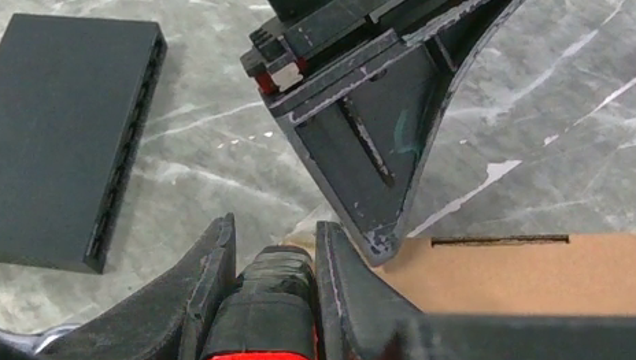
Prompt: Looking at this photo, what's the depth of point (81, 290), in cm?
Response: 32 cm.

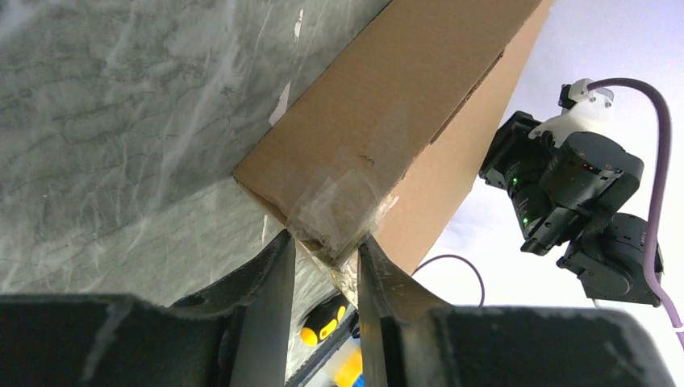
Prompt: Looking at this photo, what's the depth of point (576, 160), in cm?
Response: 31 cm.

